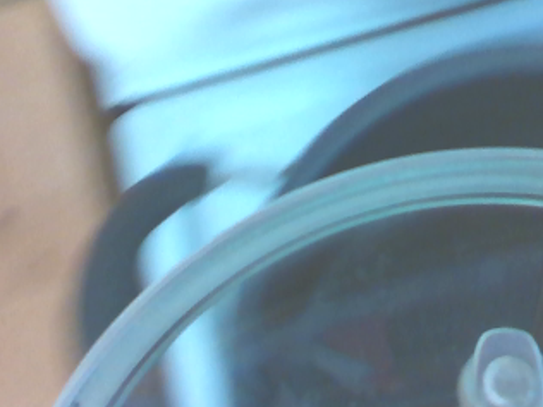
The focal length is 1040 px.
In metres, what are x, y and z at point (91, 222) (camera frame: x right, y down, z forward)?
(-0.063, 0.007, 0.368)

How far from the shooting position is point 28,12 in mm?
387

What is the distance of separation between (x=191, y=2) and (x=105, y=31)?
0.100 ft

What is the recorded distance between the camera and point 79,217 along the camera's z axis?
0.369 metres

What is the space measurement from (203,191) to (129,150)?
10.4 centimetres

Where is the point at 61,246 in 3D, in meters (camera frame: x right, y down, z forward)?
(-0.073, 0.015, 0.368)

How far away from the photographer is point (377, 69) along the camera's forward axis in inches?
15.24

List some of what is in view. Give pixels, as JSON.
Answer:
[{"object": "lid", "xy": [337, 383]}]

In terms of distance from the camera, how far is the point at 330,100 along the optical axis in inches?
15.20

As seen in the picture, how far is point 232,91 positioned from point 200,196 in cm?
11.0

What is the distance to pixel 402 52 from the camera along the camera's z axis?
38.8 cm

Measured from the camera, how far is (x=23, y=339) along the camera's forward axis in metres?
0.366

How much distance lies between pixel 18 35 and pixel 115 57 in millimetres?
44

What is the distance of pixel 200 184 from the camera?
28.2 centimetres

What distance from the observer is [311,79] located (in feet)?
1.269
